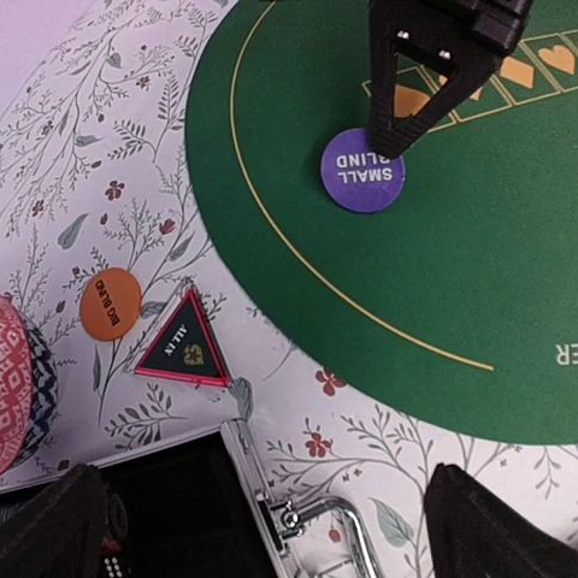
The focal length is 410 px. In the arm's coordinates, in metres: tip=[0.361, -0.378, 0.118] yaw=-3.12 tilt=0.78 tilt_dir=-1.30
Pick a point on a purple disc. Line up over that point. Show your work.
Purple disc: pixel (365, 181)
Where the gripper would land: (319, 449)
Error right in the image ≈ 0.033 m
Error up in the image ≈ 0.139 m
Image right, in the arm's axes = (cos(yaw), sin(yaw)) = (cos(-3.12), sin(-3.12)) = (-1.000, -0.022)
Image up, in the arm's axes = (-sin(yaw), cos(yaw)) = (0.022, -1.000)
Move = error right × image right + error up × image up = 0.033 × (-1.000, -0.022) + 0.139 × (0.022, -1.000) = (-0.030, -0.140) m
Target = tip + move = (0.361, -0.378) + (-0.030, -0.140) = (0.331, -0.518) m
Length of the move = √((-0.030)² + (-0.140)²) = 0.143 m
Lined up to begin with (within 0.02 m)? 0.143 ≥ 0.02, so no
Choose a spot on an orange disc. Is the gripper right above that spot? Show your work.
Orange disc: pixel (111, 304)
Where the gripper would land: (319, 449)
Error right in the image ≈ -0.129 m
Error up in the image ≈ 0.086 m
Image right, in the arm's axes = (cos(yaw), sin(yaw)) = (cos(-3.12), sin(-3.12)) = (-1.000, -0.022)
Image up, in the arm's axes = (-sin(yaw), cos(yaw)) = (0.022, -1.000)
Move = error right × image right + error up × image up = -0.129 × (-1.000, -0.022) + 0.086 × (0.022, -1.000) = (0.131, -0.083) m
Target = tip + move = (0.361, -0.378) + (0.131, -0.083) = (0.492, -0.461) m
Length of the move = √(0.131² + (-0.083)²) = 0.155 m
Lined up (within 0.02 m)? 0.155 ≥ 0.02, so no
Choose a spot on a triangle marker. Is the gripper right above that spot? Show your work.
Triangle marker: pixel (183, 354)
Where the gripper would land: (319, 449)
Error right in the image ≈ -0.075 m
Error up in the image ≈ 0.053 m
Image right, in the arm's axes = (cos(yaw), sin(yaw)) = (cos(-3.12), sin(-3.12)) = (-1.000, -0.022)
Image up, in the arm's axes = (-sin(yaw), cos(yaw)) = (0.022, -1.000)
Move = error right × image right + error up × image up = -0.075 × (-1.000, -0.022) + 0.053 × (0.022, -1.000) = (0.076, -0.051) m
Target = tip + move = (0.361, -0.378) + (0.076, -0.051) = (0.437, -0.429) m
Length of the move = √(0.076² + (-0.051)²) = 0.092 m
Lined up (within 0.02 m)? 0.092 ≥ 0.02, so no
